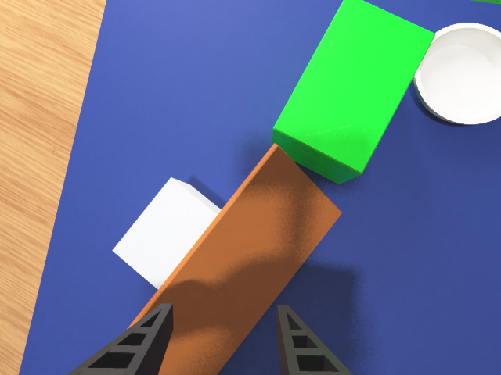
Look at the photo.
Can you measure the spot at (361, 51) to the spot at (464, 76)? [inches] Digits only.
3.8
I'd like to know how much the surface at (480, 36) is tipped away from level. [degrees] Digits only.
70
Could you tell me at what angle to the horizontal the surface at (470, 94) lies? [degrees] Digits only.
0
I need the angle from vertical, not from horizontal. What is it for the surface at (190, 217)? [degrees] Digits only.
90
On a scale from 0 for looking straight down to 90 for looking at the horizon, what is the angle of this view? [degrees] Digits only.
6
